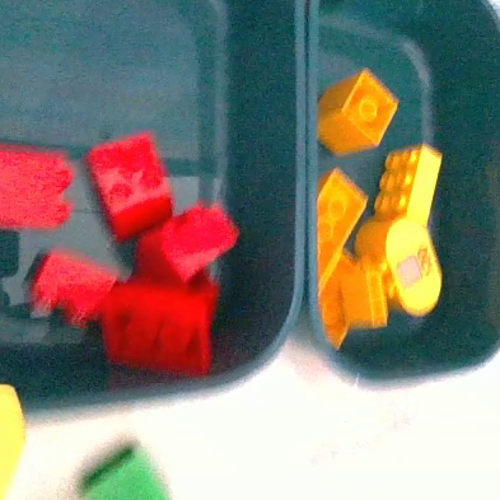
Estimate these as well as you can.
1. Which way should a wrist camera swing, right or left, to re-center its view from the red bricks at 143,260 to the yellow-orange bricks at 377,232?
right
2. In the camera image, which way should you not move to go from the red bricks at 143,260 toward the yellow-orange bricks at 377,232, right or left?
left
